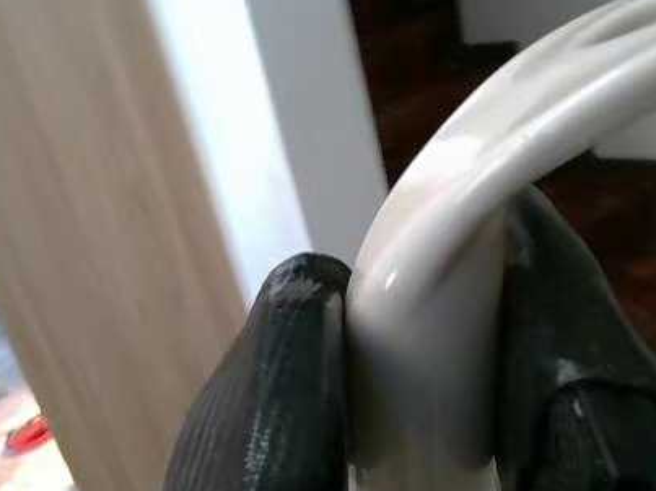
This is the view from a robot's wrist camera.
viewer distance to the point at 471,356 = 0.073m
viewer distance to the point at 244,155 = 1.002m
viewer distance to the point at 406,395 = 0.075m
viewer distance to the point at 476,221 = 0.066m
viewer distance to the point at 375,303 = 0.071m
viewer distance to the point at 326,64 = 0.885m
